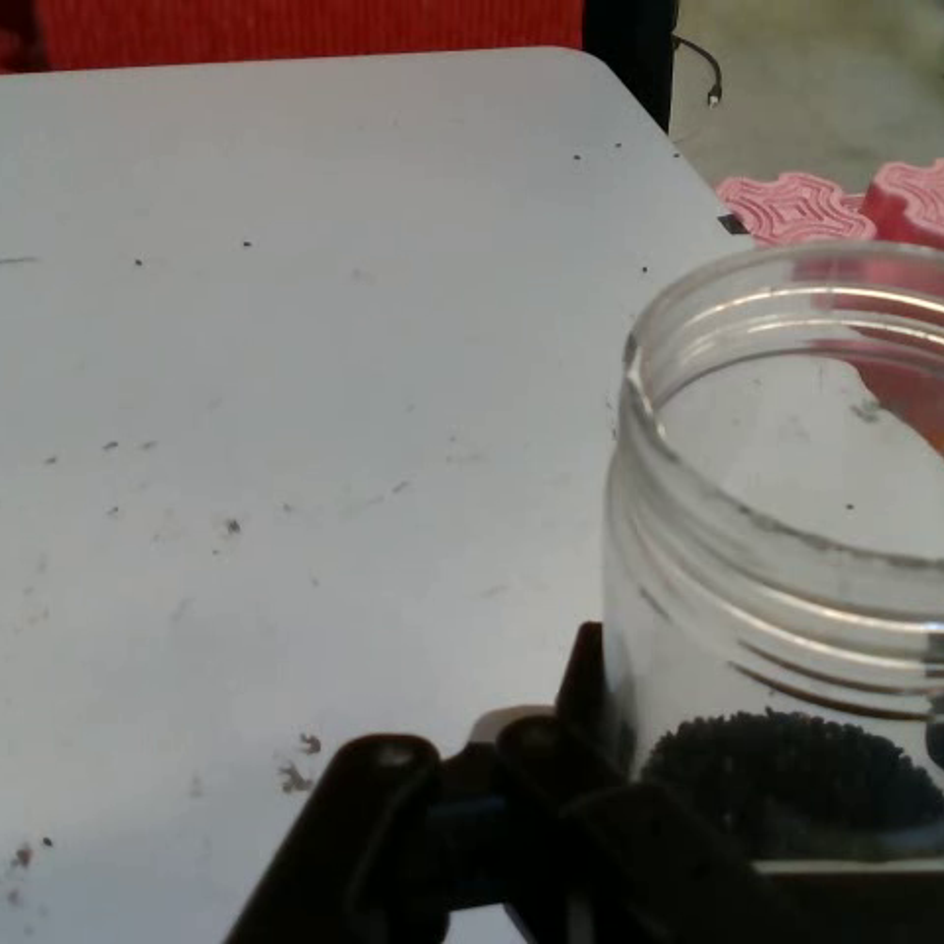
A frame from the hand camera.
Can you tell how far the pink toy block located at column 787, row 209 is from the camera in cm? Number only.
97.3

